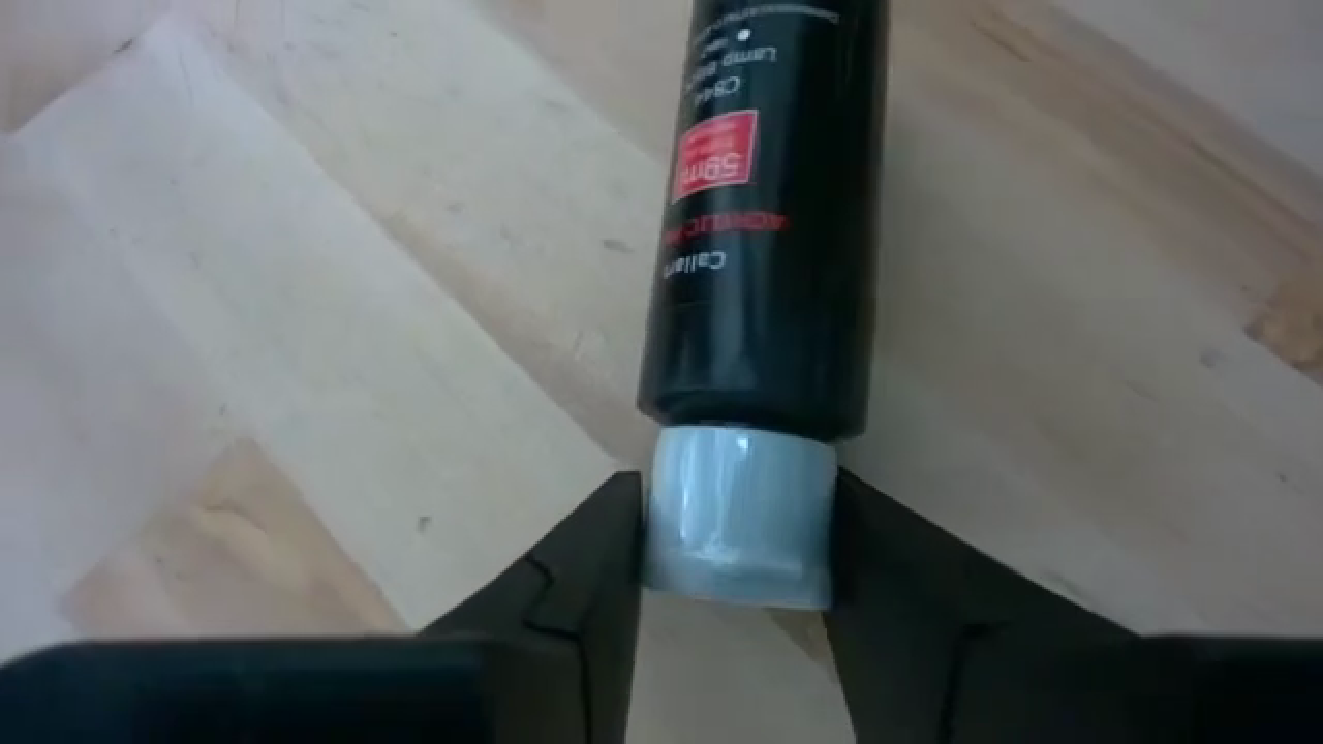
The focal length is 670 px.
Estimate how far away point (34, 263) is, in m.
0.135
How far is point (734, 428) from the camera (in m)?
0.088
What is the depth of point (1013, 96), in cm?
12.7
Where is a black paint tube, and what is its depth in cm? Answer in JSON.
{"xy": [759, 319], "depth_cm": 8.7}
